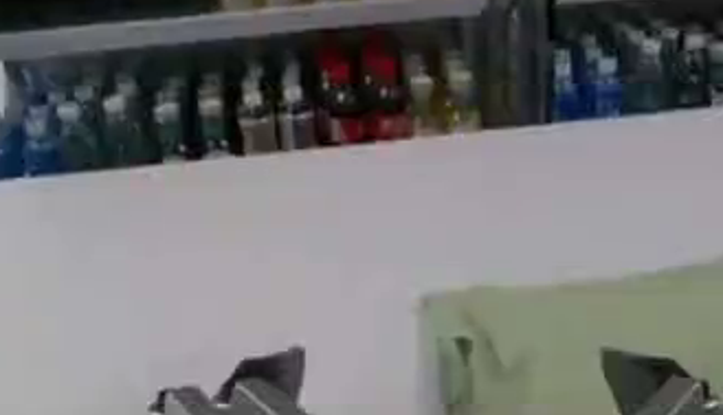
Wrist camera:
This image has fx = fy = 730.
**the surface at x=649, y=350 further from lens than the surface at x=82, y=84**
Nope

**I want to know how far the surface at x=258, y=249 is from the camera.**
0.413 m

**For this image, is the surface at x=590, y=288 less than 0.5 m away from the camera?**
Yep

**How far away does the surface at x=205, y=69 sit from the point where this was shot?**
1.413 m

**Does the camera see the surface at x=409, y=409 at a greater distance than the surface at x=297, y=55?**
Nope

